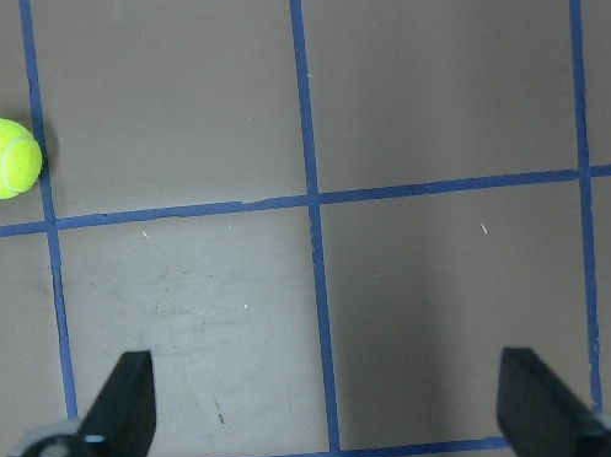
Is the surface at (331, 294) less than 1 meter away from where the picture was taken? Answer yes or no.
yes
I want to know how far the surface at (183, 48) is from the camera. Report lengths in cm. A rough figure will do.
I'd estimate 50 centimeters.
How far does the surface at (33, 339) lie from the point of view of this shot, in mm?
It's 519 millimeters away.
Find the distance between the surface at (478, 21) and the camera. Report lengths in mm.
Depth: 503 millimeters.
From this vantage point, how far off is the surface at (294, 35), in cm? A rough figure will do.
Estimated at 50 centimeters.
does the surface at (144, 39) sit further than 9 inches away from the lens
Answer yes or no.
yes
